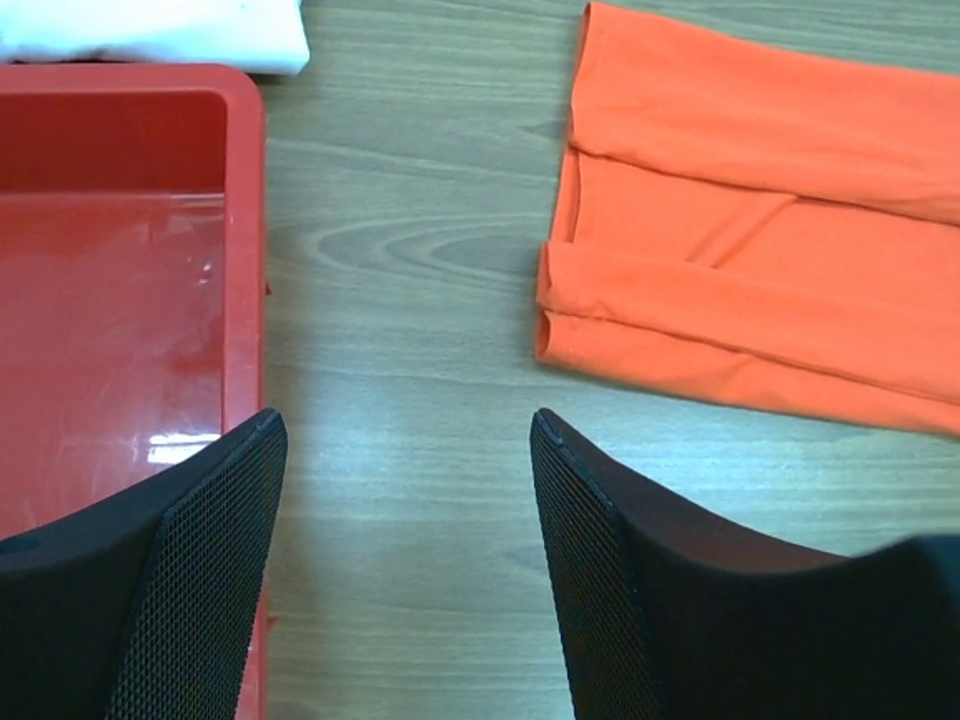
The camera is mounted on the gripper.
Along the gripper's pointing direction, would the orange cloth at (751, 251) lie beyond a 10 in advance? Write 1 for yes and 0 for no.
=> 0
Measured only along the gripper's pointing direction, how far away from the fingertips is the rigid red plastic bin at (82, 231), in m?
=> 0.160
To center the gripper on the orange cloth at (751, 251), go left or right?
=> right
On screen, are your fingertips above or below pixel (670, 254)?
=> below
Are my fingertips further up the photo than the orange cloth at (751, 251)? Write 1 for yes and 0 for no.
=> 0
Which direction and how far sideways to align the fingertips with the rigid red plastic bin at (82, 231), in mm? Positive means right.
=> -162
